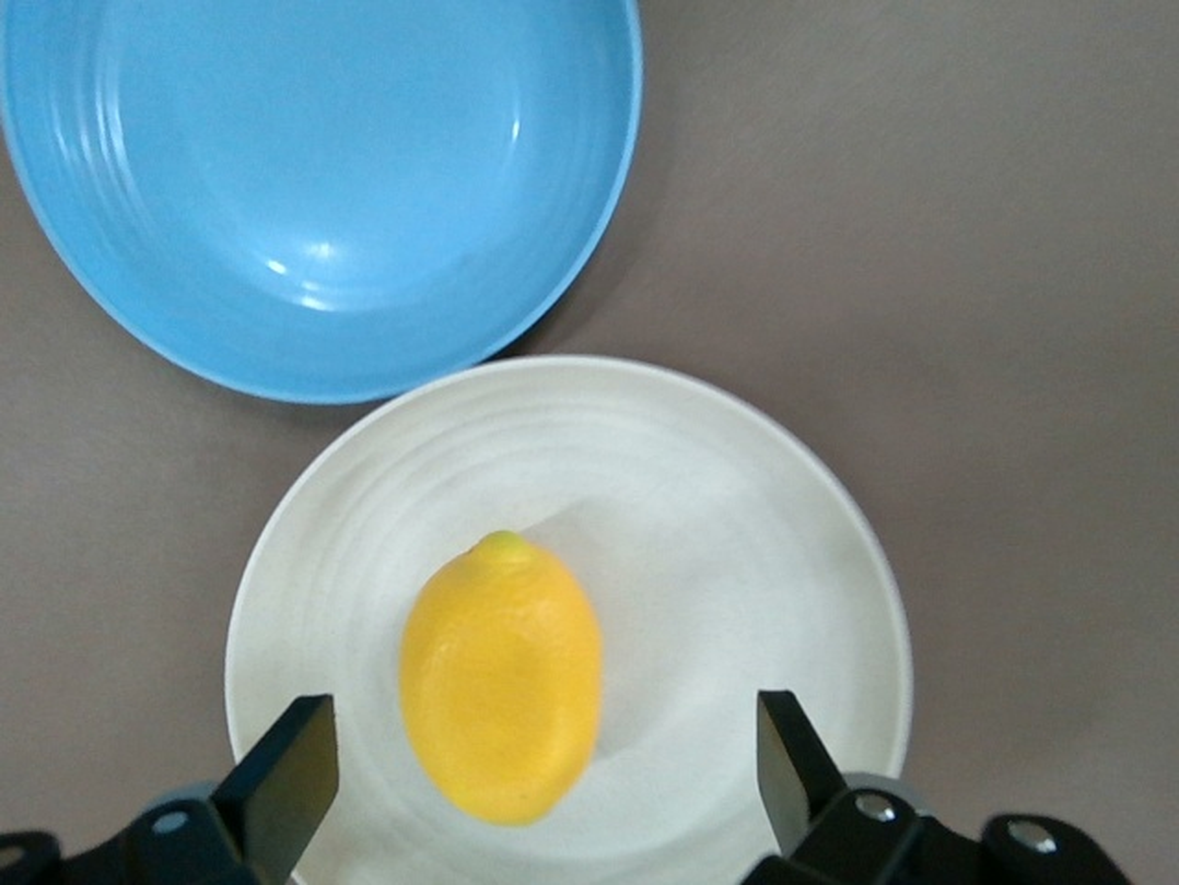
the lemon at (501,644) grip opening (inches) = 2.3
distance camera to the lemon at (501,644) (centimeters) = 20.1
